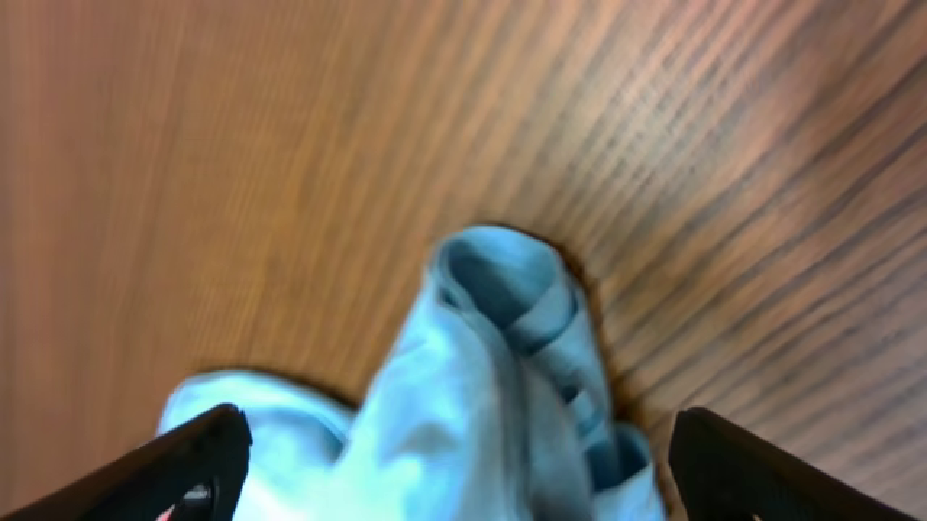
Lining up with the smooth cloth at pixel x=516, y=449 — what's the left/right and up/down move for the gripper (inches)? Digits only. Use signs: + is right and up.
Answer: [0.6, -1.2]
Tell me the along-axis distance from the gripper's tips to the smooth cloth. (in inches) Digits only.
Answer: 1.0
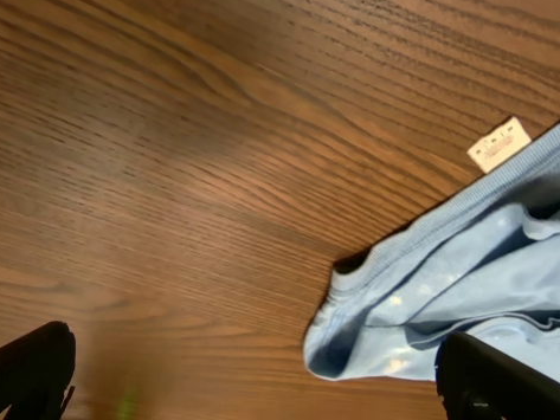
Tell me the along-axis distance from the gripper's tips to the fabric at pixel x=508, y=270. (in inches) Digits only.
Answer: 4.9
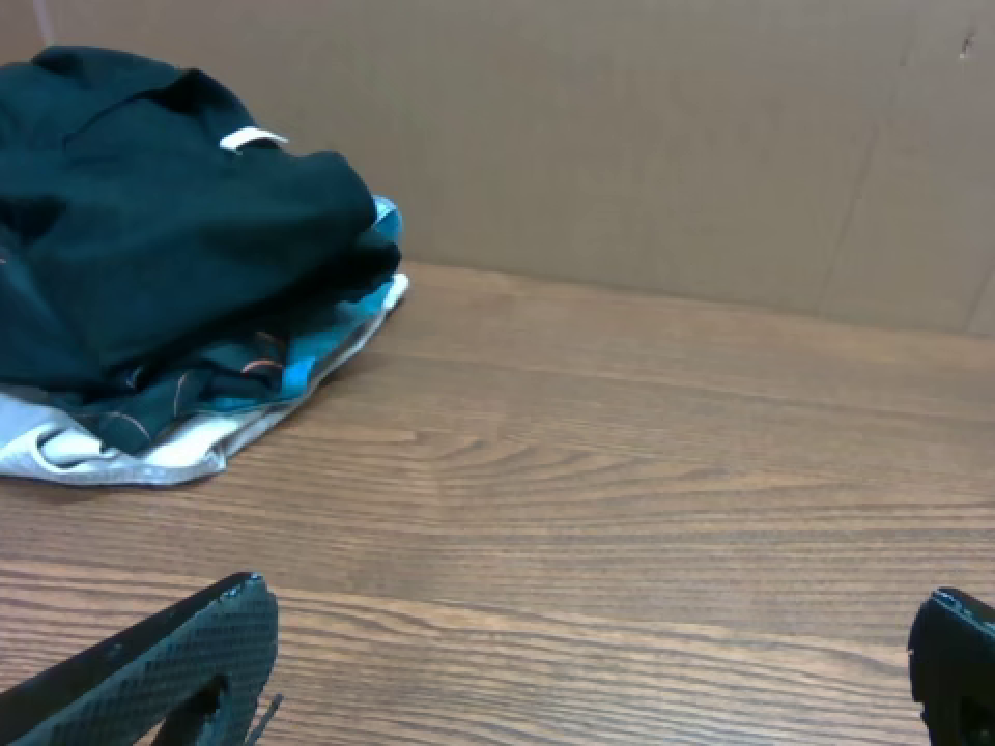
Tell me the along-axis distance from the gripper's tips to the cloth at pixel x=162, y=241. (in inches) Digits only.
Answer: 9.1
